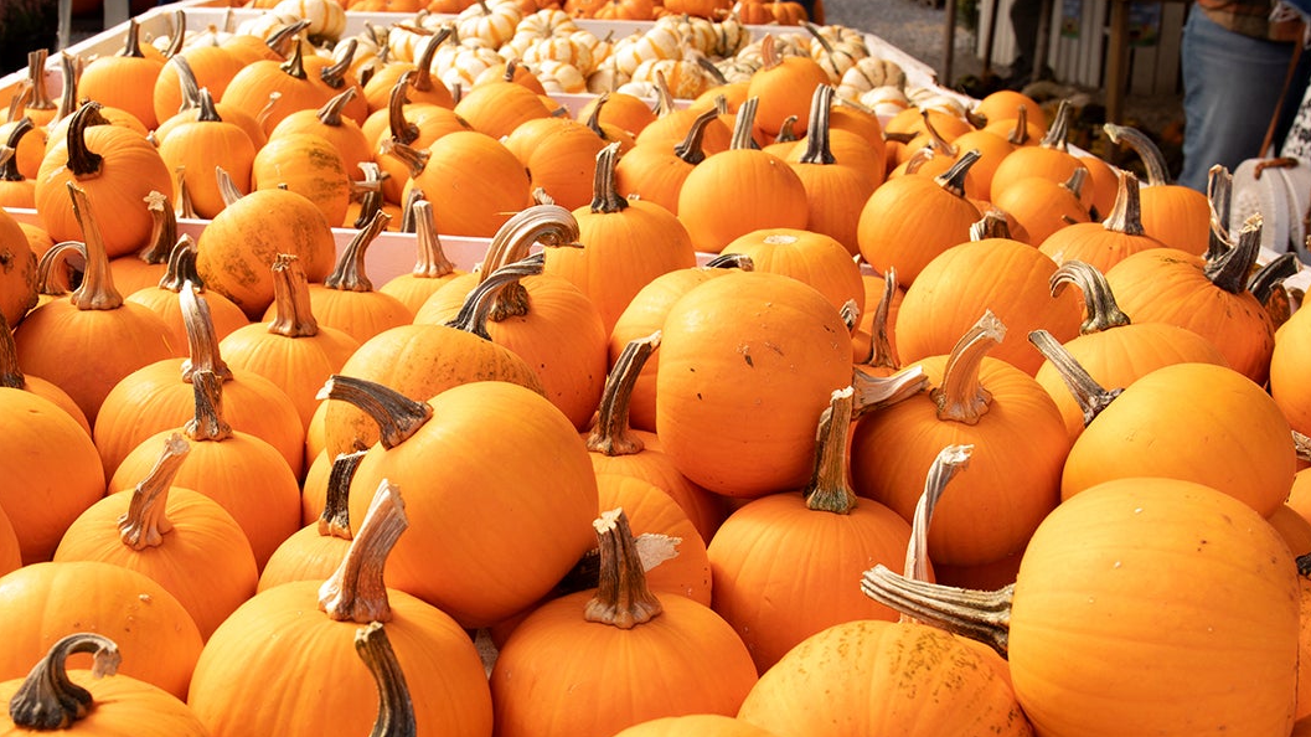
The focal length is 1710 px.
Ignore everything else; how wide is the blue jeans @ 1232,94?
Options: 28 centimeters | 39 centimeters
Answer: 39 centimeters
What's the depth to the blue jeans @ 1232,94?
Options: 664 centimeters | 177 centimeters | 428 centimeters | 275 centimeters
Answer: 428 centimeters
